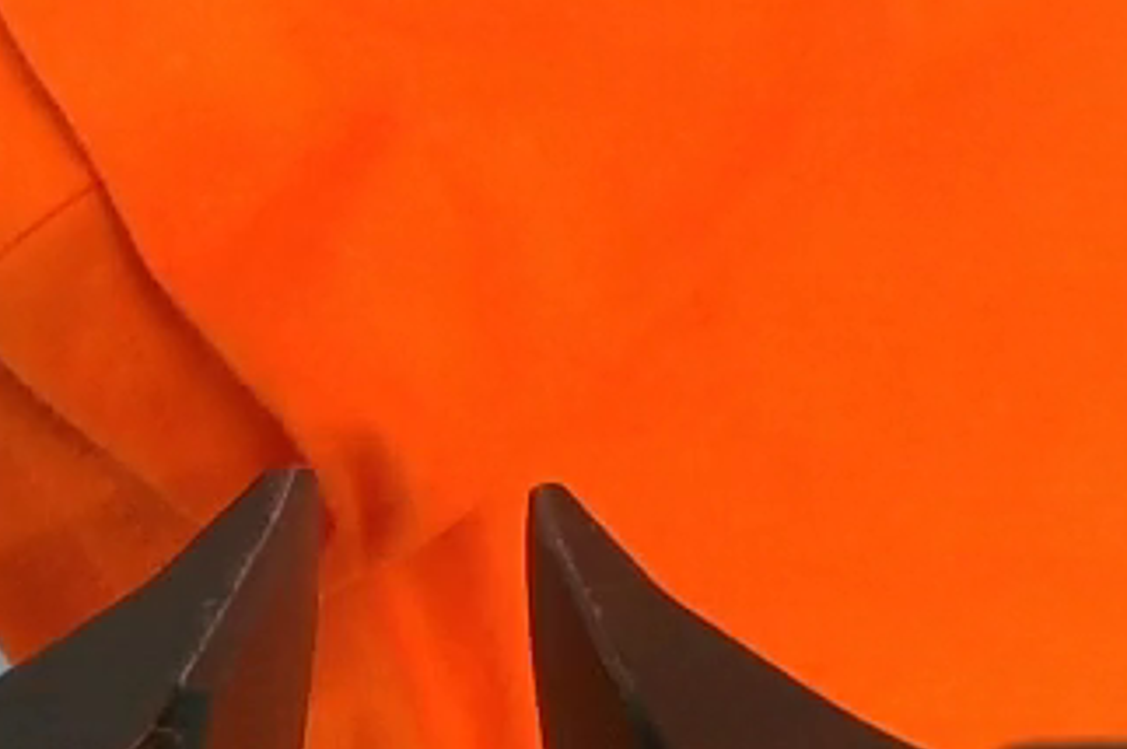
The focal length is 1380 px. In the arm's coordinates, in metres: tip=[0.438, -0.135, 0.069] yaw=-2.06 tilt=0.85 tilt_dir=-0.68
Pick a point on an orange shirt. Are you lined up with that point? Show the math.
Orange shirt: pixel (852, 33)
Spot straight below the gripper: (372, 475)
Gap right in the image: about 0.069 m
Gap up in the image: about 0.059 m
Image right, in the arm's axes = (cos(yaw), sin(yaw)) = (cos(-2.06), sin(-2.06)) = (-0.470, -0.883)
Image up, in the arm's axes = (-sin(yaw), cos(yaw)) = (0.883, -0.470)
Move = gap right * image right + gap up * image up = 0.069 * (-0.470, -0.883) + 0.059 * (0.883, -0.470) = (0.020, -0.089) m
Target = tip + move = (0.438, -0.135) + (0.020, -0.089) = (0.458, -0.224) m
Distance to move = sqrt(0.020^2 + (-0.089)^2) = 0.091 m
Lined up (within 0.02 m)? 0.091 >= 0.02, so no
